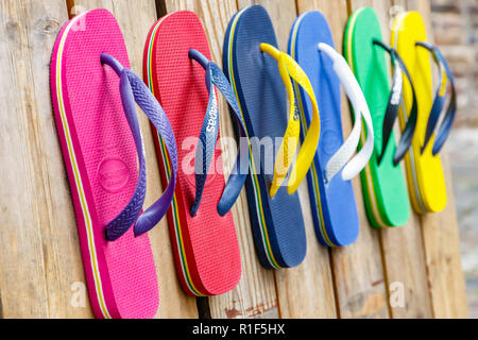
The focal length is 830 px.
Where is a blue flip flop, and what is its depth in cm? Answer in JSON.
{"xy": [263, 129], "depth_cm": 85.4}
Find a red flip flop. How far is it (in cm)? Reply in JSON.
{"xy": [186, 119], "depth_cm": 79.4}
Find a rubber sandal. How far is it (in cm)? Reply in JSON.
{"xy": [108, 163], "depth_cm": 73.8}
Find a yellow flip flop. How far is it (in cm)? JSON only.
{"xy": [423, 84], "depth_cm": 106.0}
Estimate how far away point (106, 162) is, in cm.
73.7
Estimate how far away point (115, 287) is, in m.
0.73
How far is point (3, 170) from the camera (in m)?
0.70
